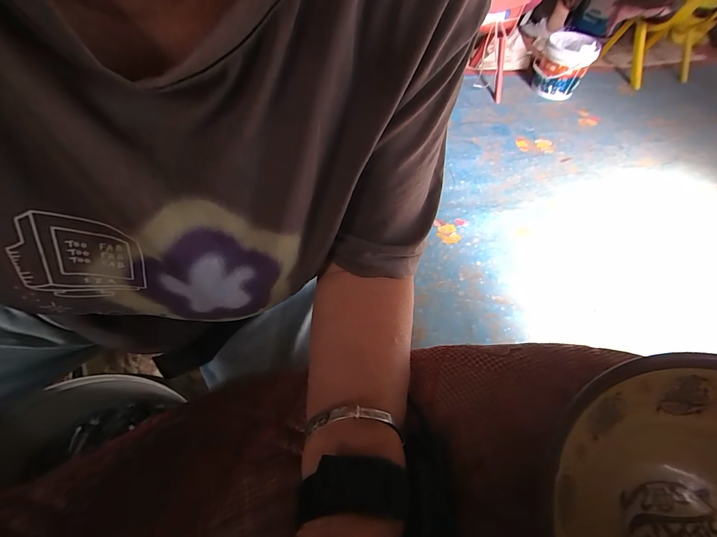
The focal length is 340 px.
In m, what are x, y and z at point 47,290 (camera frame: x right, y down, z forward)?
(-0.193, 0.013, 0.210)

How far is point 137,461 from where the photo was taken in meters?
0.238

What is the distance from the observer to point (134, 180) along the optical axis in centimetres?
17.7

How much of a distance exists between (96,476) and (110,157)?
0.223m

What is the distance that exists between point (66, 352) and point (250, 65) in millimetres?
395

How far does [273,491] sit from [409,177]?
0.727 feet

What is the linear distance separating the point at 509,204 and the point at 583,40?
91.0 cm

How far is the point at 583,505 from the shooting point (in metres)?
0.186

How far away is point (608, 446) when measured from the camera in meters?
0.198

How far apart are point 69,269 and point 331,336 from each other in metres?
0.169

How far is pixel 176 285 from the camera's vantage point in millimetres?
228

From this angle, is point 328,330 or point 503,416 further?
point 328,330

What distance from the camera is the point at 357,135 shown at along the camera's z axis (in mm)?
198

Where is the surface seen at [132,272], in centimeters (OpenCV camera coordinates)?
(-14.6, 0.3, 21.9)

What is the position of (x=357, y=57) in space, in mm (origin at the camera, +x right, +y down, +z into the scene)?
(-1, -110, 176)

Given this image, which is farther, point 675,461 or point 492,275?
point 492,275

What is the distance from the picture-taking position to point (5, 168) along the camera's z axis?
159mm

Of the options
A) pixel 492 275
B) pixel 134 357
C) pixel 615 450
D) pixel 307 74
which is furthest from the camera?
pixel 492 275

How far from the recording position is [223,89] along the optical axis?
0.164 meters

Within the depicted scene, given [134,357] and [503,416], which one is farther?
[134,357]

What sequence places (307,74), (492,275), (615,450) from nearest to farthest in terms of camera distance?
(307,74) → (615,450) → (492,275)

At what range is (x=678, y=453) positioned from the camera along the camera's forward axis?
0.202 metres

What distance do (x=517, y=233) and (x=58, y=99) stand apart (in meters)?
1.026
